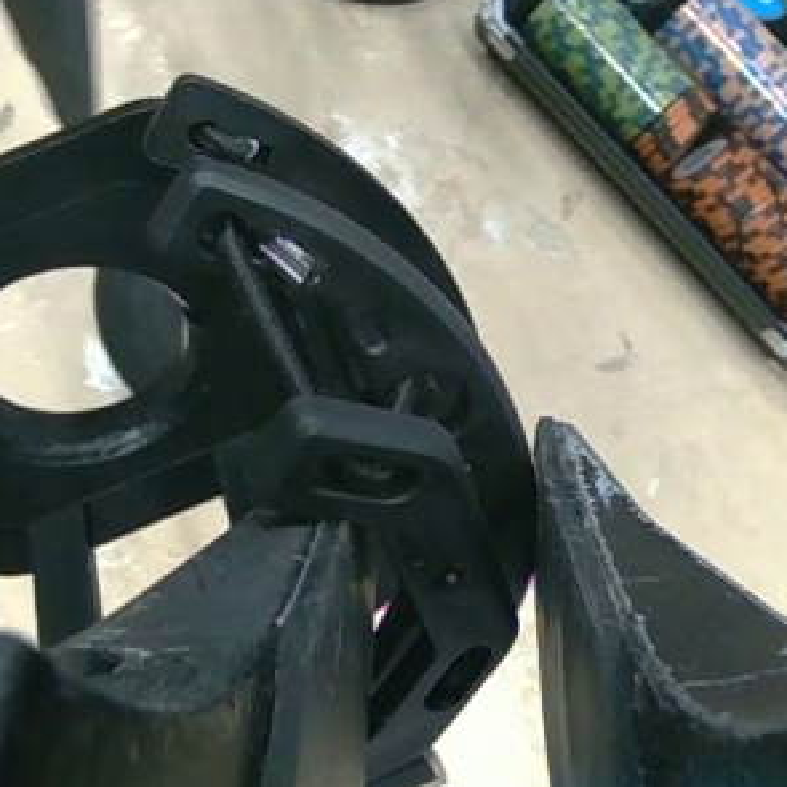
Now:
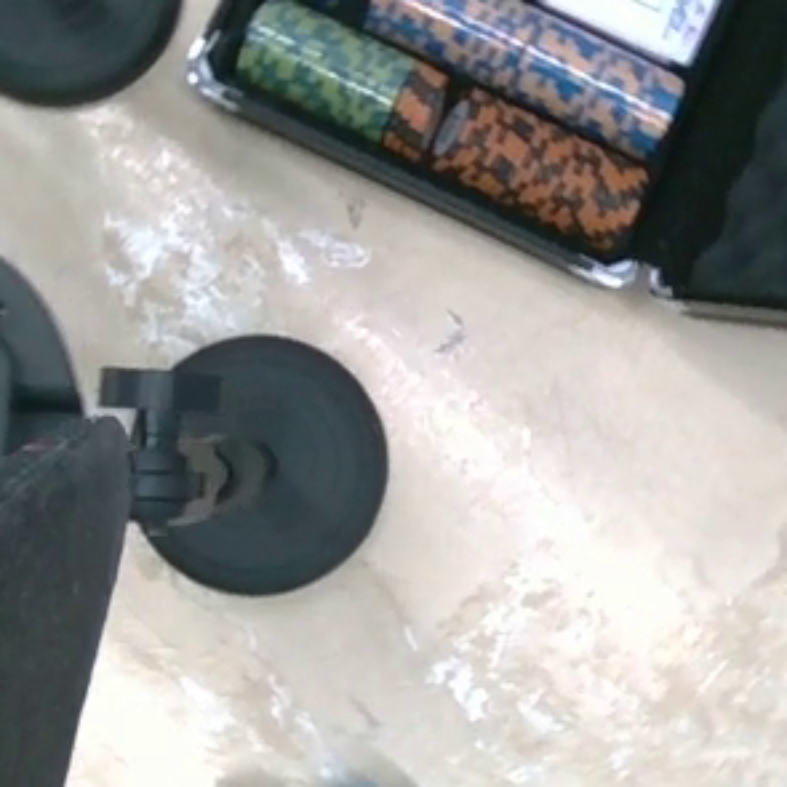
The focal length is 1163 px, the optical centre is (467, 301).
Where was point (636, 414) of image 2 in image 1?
[765, 509]
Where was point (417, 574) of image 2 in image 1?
hidden
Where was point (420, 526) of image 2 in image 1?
hidden
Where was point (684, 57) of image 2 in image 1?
out of view
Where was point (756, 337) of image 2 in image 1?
out of view
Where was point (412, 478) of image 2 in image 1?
hidden
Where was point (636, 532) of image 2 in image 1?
hidden
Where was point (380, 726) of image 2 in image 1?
hidden
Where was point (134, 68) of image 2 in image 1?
out of view
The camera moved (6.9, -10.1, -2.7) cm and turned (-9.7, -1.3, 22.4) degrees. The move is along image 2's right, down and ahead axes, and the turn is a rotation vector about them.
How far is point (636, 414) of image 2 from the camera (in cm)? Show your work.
In image 1: (765, 509)
Lens distortion: small
With the camera's turn undone = (765, 509) rotated by (9.7, 1.3, -22.4) degrees = (809, 182)
Disparity in y = 182 - 414 = -232 px
Pixels from centre = 182 - 301 = -119 px
Depth = (focal length × move down - pixels from centre × move ahead) / disparity = (1163 × (-10.1) - (-119) × (-2.7)) / (-232) = (-11746.3 - 321.3) / (-232) = -12067.6 / (-232) = 52.0 cm
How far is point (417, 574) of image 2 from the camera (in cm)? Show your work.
In image 1: hidden, so can't triangulate
Depth ≈ 50.2 cm
